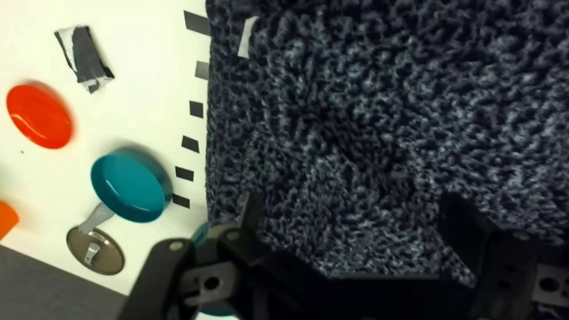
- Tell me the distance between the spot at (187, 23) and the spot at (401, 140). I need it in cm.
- 25.9cm
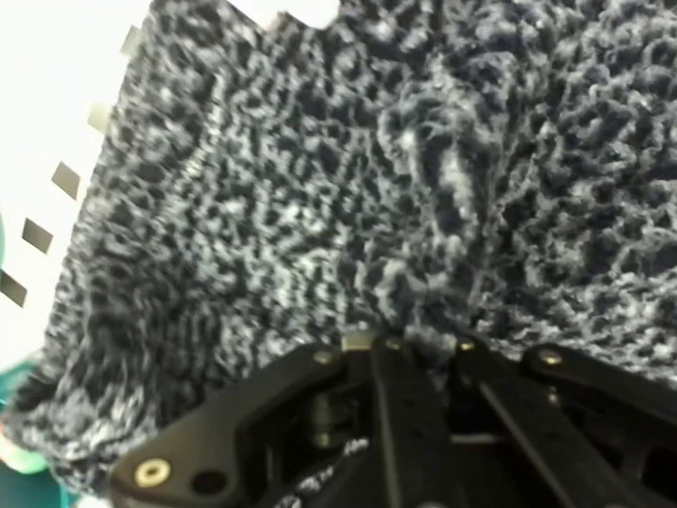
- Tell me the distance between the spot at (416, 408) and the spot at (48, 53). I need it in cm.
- 33.6cm
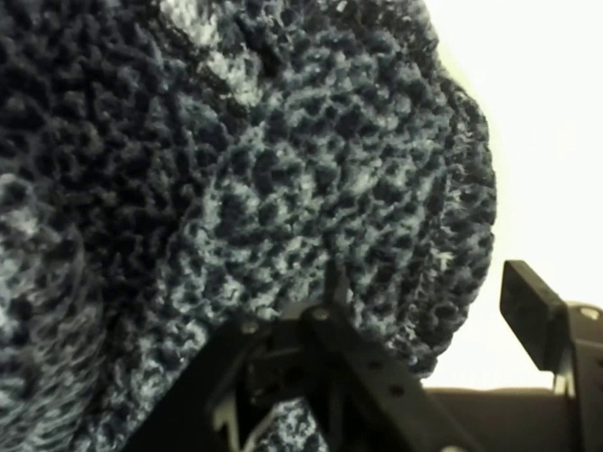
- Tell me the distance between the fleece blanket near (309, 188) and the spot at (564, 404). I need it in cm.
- 11.2cm
